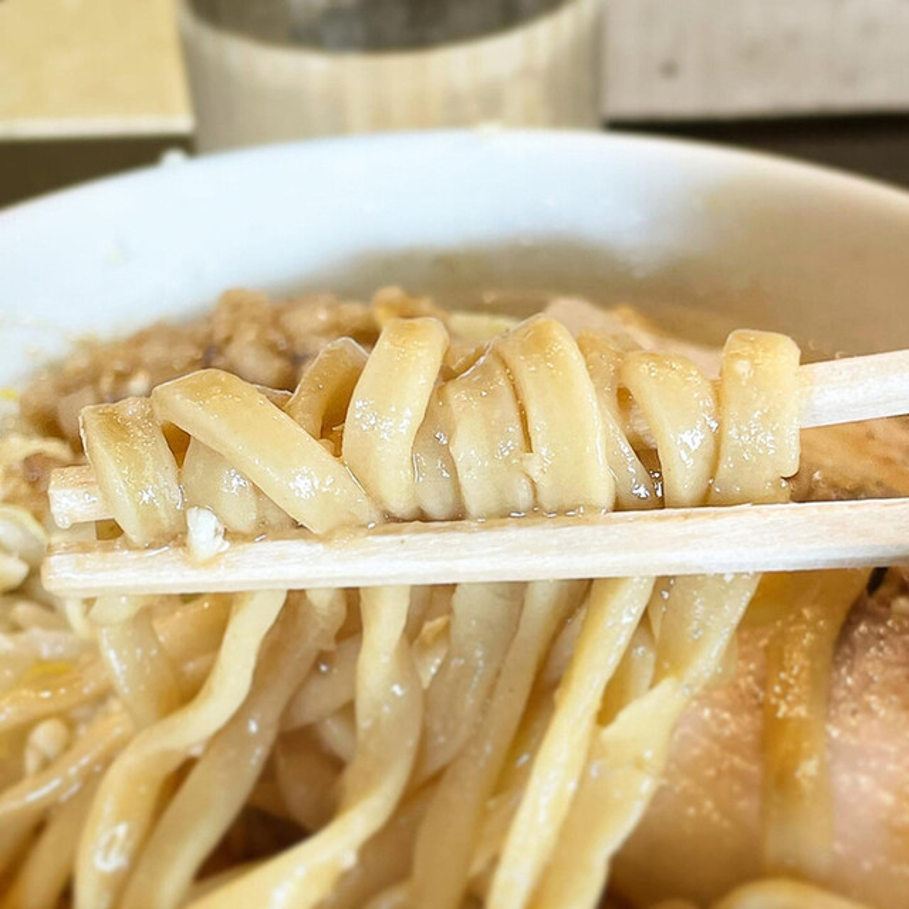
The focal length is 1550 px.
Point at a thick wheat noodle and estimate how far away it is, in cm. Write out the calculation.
Position in the image: (801, 722)
Endpoints: (790, 872), (813, 574)
Size in the image = sqrt((813 - 790)^2 + (872 - 574)^2) = 299 px
True size ≈ 3.1 cm
Depth = focal length * true size / size in the image = 1550 * 3.1 / 299 = 16.1 cm
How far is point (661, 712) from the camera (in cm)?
15.4
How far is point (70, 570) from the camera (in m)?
0.150
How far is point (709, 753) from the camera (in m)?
0.164
